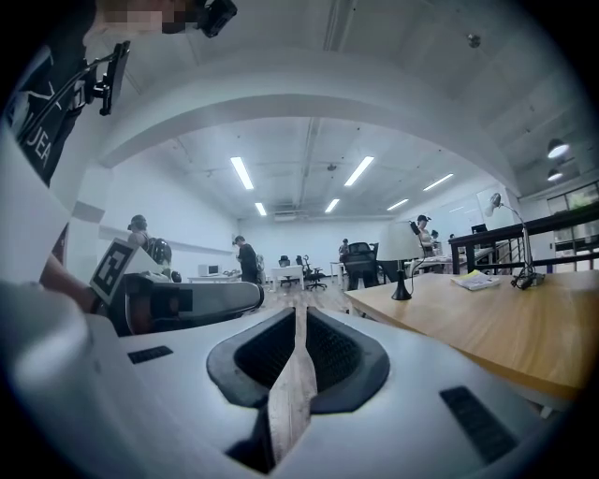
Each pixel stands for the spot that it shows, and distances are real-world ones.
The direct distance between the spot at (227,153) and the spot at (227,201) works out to 235 centimetres.
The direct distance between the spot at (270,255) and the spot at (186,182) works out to 396 centimetres.
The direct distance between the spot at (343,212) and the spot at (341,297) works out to 409 centimetres.
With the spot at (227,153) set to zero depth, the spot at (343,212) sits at 335 centimetres.
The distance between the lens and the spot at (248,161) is 316 centimetres.
